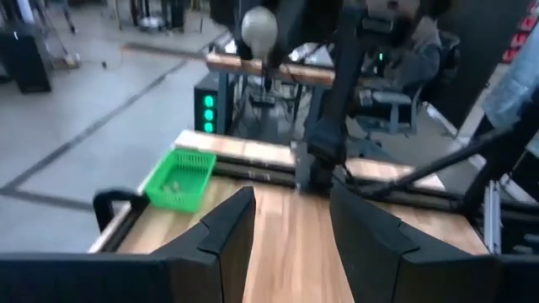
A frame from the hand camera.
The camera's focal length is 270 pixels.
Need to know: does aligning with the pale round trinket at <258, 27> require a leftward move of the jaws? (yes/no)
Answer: Yes
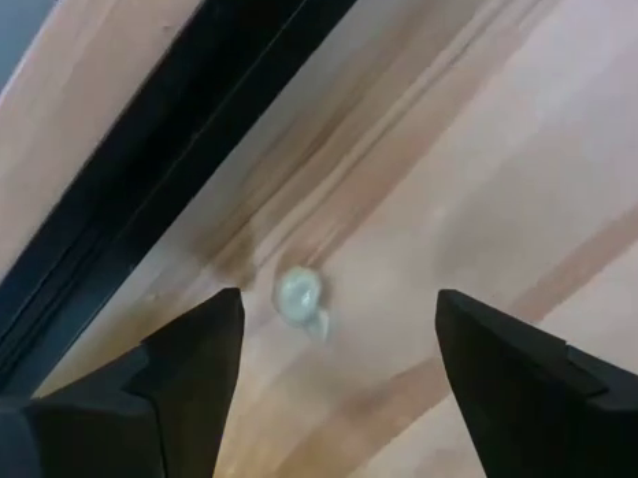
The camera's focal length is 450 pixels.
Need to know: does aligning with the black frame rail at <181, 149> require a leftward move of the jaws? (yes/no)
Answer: Yes
